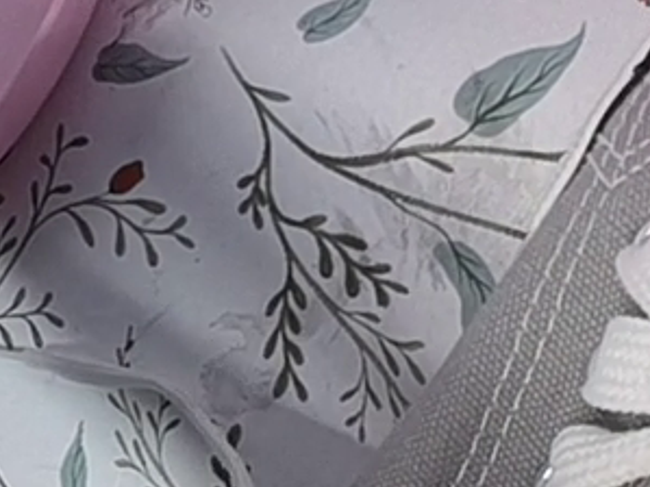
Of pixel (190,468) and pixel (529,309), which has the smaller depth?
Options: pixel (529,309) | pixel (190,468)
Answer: pixel (529,309)
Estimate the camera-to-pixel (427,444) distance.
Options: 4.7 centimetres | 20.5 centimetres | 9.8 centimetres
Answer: 9.8 centimetres
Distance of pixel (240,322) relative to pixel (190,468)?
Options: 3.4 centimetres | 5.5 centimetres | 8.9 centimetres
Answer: 3.4 centimetres
